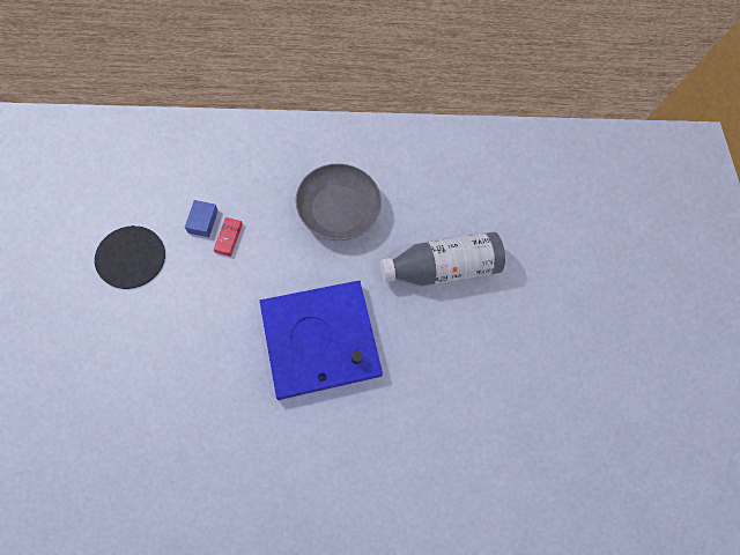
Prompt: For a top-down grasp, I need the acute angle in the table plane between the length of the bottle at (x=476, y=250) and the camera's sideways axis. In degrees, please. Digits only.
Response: 12

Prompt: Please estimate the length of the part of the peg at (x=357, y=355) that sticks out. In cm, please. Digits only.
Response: 2.0

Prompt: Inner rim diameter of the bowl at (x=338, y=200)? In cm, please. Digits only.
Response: 11.4

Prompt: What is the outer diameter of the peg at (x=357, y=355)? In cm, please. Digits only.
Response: 1.3

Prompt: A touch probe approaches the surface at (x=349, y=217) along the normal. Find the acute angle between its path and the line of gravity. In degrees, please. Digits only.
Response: 0

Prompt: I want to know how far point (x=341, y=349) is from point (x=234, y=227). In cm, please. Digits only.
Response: 22.5

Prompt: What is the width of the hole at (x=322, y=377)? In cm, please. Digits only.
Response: 1.1

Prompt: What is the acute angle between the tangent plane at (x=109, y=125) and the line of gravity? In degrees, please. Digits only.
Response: 90

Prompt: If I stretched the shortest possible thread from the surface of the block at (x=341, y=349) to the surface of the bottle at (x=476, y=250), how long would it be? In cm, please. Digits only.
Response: 3.1

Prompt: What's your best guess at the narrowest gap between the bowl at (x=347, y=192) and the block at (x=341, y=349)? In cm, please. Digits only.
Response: 5.7

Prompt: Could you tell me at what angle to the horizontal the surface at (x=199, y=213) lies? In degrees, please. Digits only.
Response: 0

